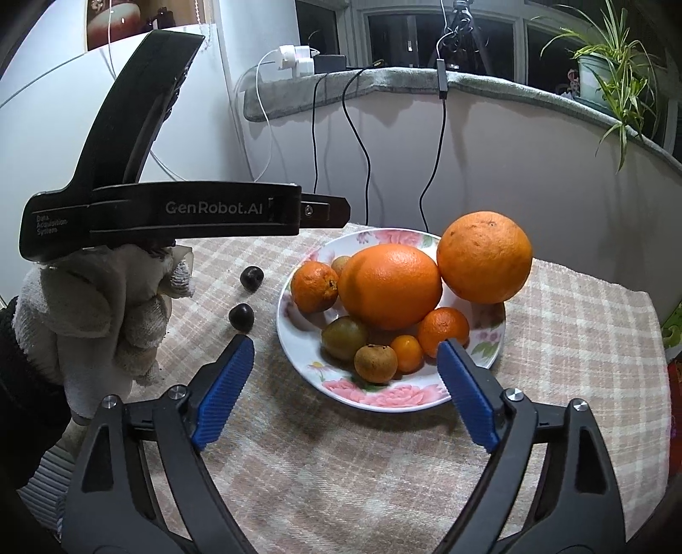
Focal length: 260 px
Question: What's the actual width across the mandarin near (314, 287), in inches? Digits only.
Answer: 1.4

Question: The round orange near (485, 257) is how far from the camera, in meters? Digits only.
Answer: 0.146

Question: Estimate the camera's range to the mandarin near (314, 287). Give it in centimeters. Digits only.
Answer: 18.7

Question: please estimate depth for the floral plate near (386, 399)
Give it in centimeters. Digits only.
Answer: 14.1

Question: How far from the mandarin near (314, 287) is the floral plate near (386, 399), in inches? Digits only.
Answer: 3.6

